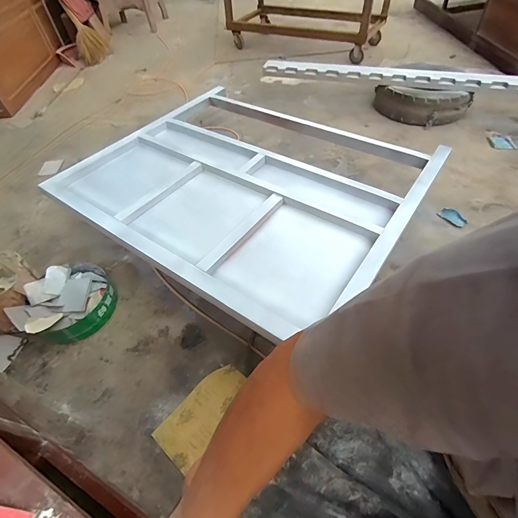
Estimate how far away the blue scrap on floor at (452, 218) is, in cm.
125.4
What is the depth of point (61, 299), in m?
0.985
